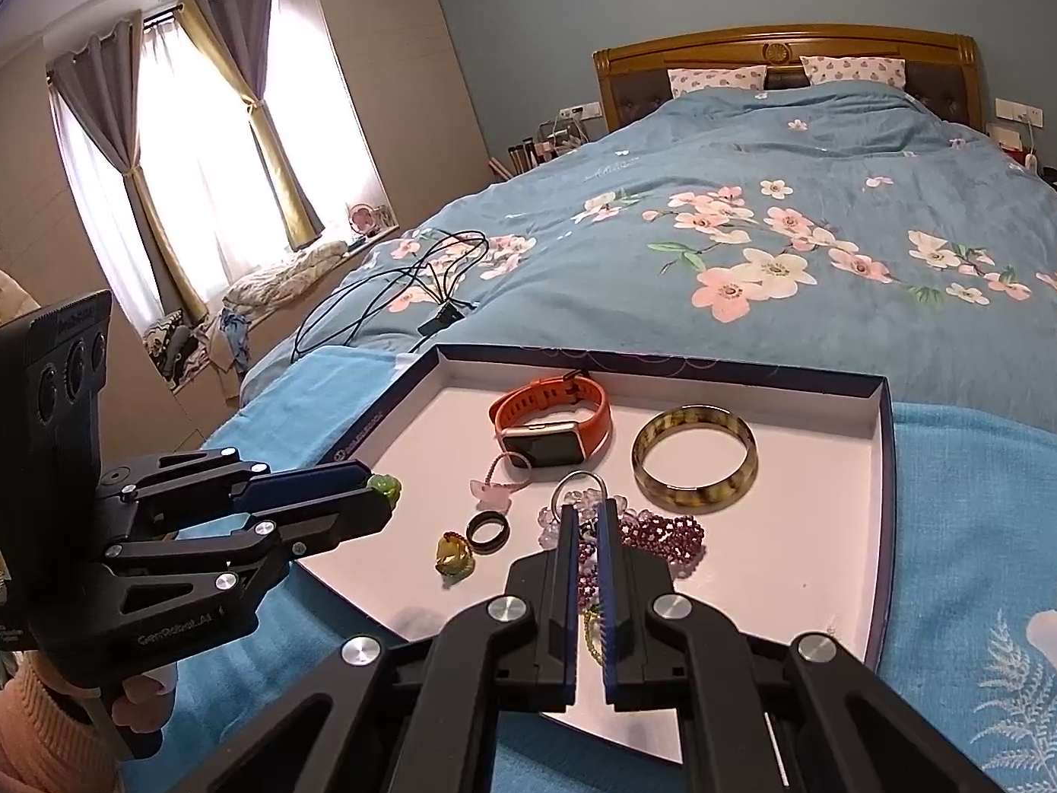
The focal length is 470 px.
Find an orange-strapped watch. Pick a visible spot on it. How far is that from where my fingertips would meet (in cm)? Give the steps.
Where the fingertips would meet: at (587, 532), depth ≈ 12.9 cm
Orange-strapped watch: at (549, 445), depth ≈ 24.1 cm
Forward = object depth - fingertip depth = 24.1 - 12.9 = 11.2 cm
Right of the fingertips ≈ -1.9 cm
Down from the fingertips ≈ -1.5 cm
Total distance = sqrt(forward^2 + right^2 + down^2) = sqrt(11.2^2 + (-1.9)^2 + (-1.5)^2) = 11.5 cm
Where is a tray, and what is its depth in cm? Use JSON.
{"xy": [798, 555], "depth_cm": 17.4}
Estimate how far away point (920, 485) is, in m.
0.17
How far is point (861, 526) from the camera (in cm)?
17.4
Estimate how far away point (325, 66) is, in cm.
169.5
